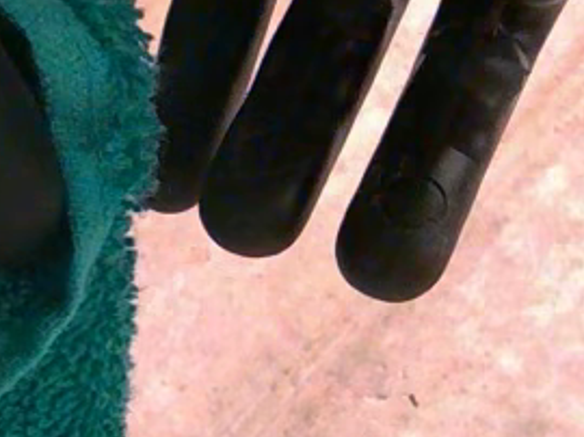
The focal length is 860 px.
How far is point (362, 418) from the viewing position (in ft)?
2.19

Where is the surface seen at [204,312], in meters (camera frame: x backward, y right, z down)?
(-0.720, -0.074, 0.080)

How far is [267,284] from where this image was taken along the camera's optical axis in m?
0.72

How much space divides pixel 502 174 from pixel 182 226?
10.36 inches

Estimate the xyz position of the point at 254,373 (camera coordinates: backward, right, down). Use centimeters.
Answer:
(-69.6, -3.1, 12.6)

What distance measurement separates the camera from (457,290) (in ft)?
2.25

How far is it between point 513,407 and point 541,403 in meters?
0.02

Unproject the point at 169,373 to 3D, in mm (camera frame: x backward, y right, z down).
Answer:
(-710, -102, 131)

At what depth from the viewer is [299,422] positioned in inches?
26.62

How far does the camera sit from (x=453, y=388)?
661 millimetres

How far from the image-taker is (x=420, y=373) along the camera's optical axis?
670 millimetres

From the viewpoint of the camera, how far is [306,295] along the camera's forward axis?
707mm

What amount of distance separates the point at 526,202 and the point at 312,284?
0.17 metres

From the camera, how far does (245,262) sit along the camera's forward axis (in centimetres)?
72.7

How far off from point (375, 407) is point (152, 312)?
0.20 meters

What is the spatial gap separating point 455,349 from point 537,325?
6.0 centimetres

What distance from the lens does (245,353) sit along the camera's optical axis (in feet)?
2.30
